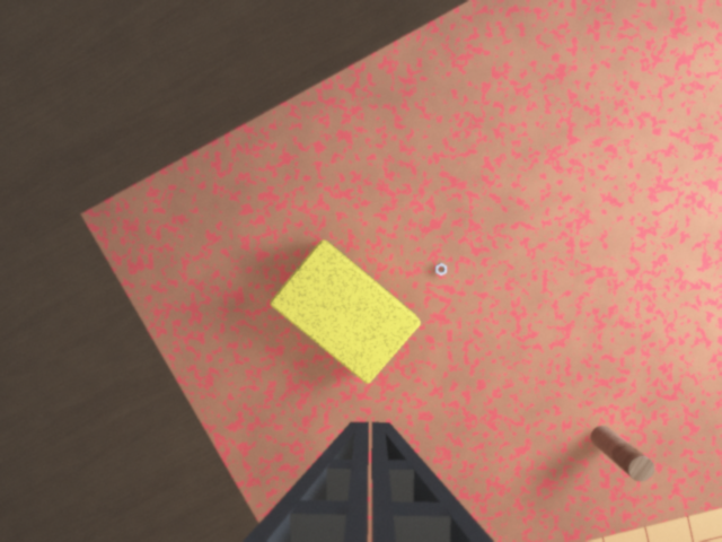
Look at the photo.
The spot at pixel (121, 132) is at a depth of 1136 mm.
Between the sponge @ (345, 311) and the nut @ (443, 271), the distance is 96 mm.
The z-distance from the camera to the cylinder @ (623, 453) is 323 mm.
